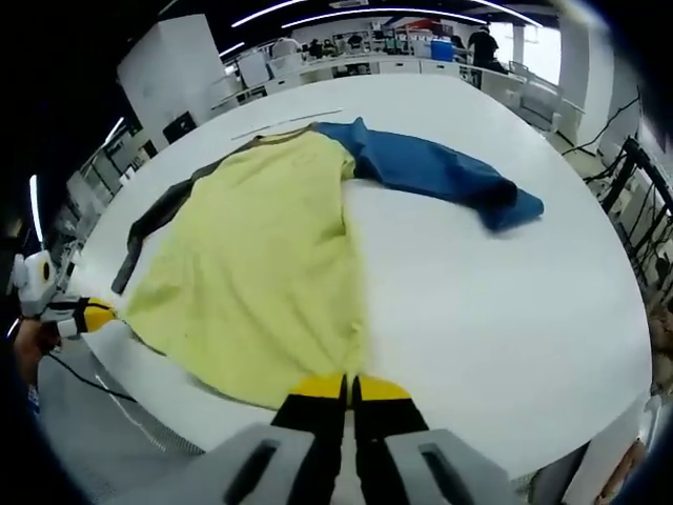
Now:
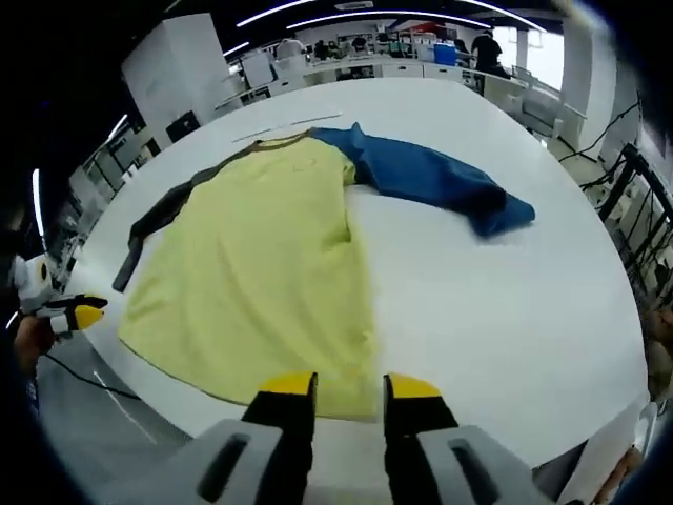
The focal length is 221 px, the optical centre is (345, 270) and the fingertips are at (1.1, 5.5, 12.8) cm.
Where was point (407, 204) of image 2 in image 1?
[413, 198]
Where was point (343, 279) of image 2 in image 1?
[336, 272]
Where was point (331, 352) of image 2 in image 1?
[322, 346]
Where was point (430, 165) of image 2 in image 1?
[436, 159]
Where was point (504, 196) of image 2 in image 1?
[515, 190]
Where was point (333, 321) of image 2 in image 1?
[326, 314]
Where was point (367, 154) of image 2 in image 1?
[369, 148]
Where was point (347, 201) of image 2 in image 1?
[345, 195]
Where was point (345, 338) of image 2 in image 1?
[336, 331]
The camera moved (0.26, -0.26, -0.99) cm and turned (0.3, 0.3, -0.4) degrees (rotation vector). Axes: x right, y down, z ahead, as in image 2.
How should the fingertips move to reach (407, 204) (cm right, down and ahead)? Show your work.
In image 1: (413, 198)
Lens distortion: small
With the camera's turn undone = (413, 198) rotated by (-0.3, -0.3, 0.4) degrees = (412, 200)
Disparity in x = 412 - 407 = 5 px, too small to triangulate
Estimated depth ≈ 21.2 cm
Right of the camera ≈ 6.2 cm
Down from the camera ≈ -6.7 cm
From the fingertips = (right, down, depth) - fingertips = (6.2, -6.7, 21.2) - (1.1, 5.5, 12.8) = (5.1, -12.2, 8.4) cm
Would closing now pinch that exact spot? no
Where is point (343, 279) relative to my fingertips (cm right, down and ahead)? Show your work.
In image 1: (336, 272)
Lens distortion: small
With the camera's turn undone = (336, 272) rotated by (-0.3, -0.3, 0.4) degrees = (335, 273)
Disparity in x = 335 - 343 = -8 px, too small to triangulate
Estimated depth ≈ 17.4 cm
Right of the camera = (x - centre x) × depth / focal length = (343 - 345) × 17.4 / 221 = -0.2 cm
Down from the camera = (y - centre y) × depth / focal length = (279 - 270) × 17.4 / 221 = 0.7 cm
From the fingertips = (right, down, depth) - fingertips = (-0.2, 0.7, 17.4) - (1.1, 5.5, 12.8) = (-1.3, -4.8, 4.6) cm
Would closing now pinch that exact spot? no
